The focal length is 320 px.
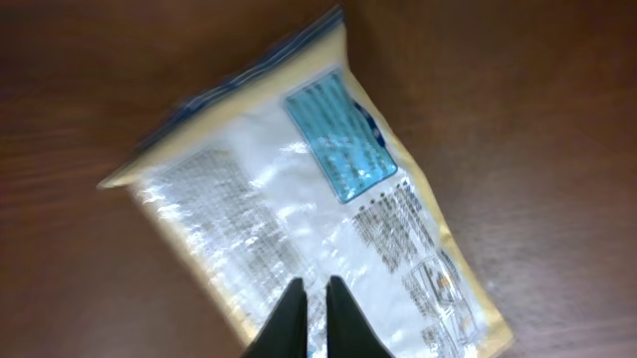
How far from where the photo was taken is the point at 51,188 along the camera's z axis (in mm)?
170

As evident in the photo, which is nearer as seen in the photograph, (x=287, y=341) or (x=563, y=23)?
(x=287, y=341)

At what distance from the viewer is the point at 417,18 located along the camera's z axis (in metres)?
0.18

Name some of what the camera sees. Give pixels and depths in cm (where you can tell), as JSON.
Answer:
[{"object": "packet", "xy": [298, 199], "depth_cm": 17.3}, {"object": "blue label", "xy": [338, 139]}]

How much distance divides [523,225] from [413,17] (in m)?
0.15

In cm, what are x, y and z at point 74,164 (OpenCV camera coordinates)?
(-13.1, -0.8, 17.0)

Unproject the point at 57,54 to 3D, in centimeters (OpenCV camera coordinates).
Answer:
(-13.4, -6.4, 16.3)

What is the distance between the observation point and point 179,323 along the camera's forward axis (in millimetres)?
188

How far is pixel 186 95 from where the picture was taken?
173 millimetres

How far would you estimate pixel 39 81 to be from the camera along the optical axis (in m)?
0.16

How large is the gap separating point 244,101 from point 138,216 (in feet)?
0.28

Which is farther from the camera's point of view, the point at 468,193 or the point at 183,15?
the point at 468,193

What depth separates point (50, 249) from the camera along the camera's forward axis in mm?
174

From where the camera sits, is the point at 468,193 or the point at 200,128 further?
the point at 468,193

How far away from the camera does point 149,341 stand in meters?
0.19

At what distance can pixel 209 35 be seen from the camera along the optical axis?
170 mm

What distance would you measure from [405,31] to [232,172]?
125 mm

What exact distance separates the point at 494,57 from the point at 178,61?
0.18m
